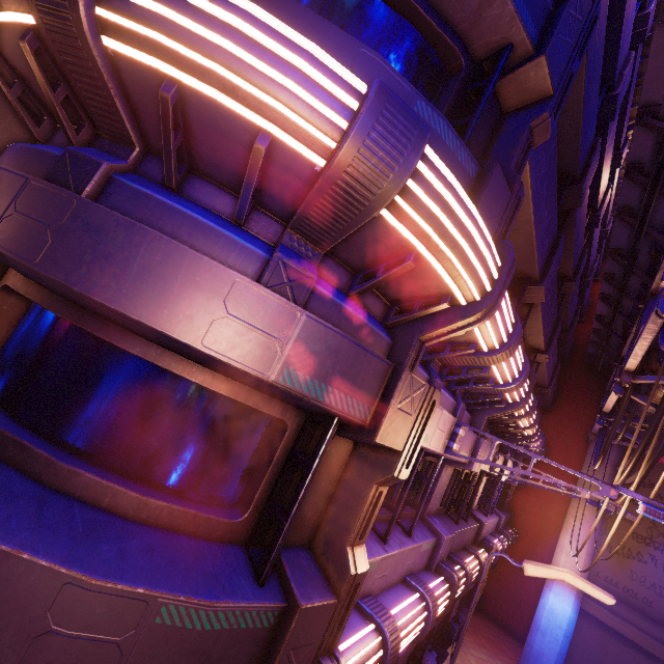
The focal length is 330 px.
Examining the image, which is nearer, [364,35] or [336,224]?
[336,224]

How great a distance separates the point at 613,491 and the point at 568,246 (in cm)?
895

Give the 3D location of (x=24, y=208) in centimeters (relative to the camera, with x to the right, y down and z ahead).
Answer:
(-244, -98, 263)

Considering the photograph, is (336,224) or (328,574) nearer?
(336,224)

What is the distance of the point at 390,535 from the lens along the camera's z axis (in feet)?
18.5

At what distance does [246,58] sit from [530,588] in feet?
79.3

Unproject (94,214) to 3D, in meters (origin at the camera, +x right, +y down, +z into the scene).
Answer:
(-1.81, -0.90, 2.54)

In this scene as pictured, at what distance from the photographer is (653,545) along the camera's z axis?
568 inches

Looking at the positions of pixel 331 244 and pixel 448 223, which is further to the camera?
pixel 331 244

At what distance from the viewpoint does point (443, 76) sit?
419 centimetres

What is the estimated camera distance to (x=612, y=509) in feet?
26.1

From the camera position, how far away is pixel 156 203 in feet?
9.32

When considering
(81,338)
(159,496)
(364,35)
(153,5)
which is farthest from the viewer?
(364,35)

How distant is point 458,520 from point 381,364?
8.20 metres

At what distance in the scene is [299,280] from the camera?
9.96 ft

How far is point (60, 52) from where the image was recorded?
2.51 meters

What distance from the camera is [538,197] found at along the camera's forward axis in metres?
6.20

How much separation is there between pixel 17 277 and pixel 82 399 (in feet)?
4.67

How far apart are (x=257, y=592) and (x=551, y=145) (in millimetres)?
7830

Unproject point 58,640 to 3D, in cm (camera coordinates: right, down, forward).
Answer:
(-180, 204, 219)

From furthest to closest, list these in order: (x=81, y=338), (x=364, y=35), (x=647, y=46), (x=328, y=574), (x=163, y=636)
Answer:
(x=647, y=46), (x=364, y=35), (x=328, y=574), (x=81, y=338), (x=163, y=636)

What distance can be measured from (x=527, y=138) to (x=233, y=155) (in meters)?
3.72

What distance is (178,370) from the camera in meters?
2.95
